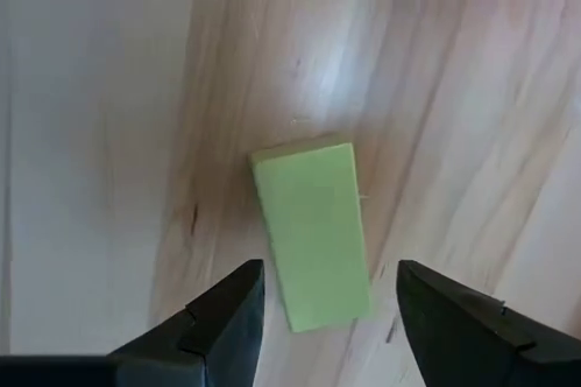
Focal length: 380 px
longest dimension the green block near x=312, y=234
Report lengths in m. 0.06 m
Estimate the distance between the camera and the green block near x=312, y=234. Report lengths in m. 0.11 m
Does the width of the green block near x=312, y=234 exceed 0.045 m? no
